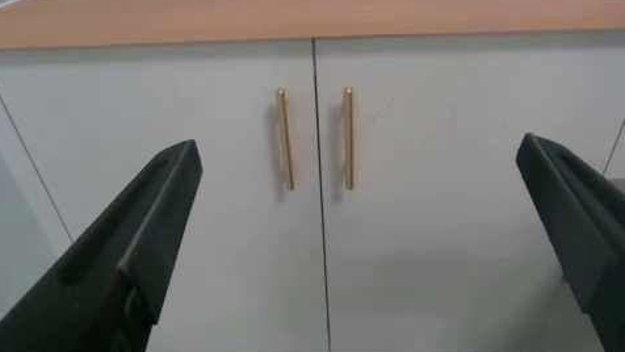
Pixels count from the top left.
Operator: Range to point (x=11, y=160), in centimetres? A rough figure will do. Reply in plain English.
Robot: Point (x=11, y=160) is at a depth of 60 cm.
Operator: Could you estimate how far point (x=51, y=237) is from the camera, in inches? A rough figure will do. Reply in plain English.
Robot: The distance between the lens and point (x=51, y=237) is 27 in.
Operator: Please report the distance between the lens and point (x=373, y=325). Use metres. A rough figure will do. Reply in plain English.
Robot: From the lens, point (x=373, y=325) is about 0.81 m away.
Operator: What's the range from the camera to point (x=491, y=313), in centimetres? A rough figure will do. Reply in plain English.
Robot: Seen from the camera, point (x=491, y=313) lies at a depth of 78 cm.
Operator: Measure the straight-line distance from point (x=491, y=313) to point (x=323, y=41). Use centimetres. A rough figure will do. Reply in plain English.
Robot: The direct distance between point (x=491, y=313) and point (x=323, y=41) works out to 60 cm.
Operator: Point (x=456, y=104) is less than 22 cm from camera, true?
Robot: No
